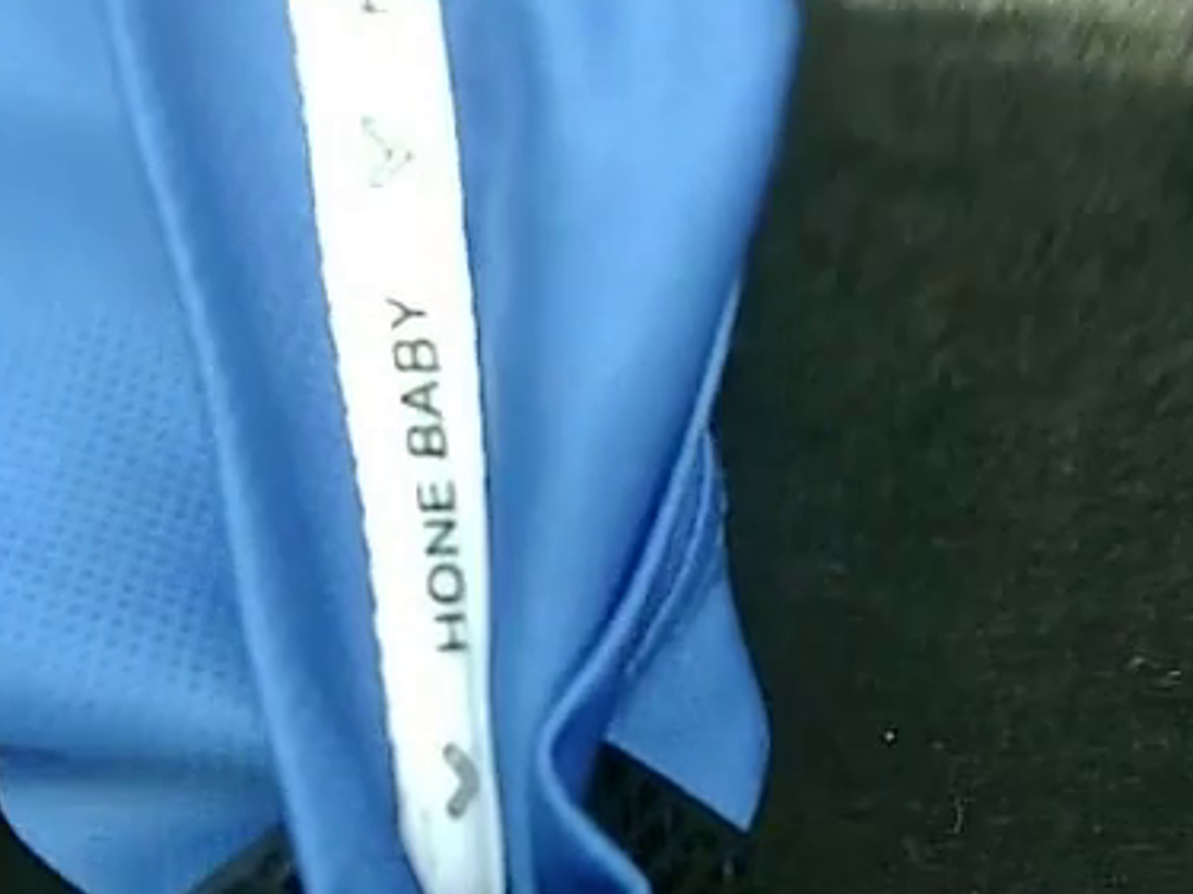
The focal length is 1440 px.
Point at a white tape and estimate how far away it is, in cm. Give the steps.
Pixel: (386, 284)
Edges: (338, 381), (477, 362)
Apparent span = √((477 − 338)² + (381 − 362)²) = 140 px
True span ≈ 1.1 cm
Depth = focal length × true span / apparent span = 1440 × 1.1 / 140 = 11.3 cm
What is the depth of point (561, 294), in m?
0.12
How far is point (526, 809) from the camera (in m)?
0.11
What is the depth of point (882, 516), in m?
0.20
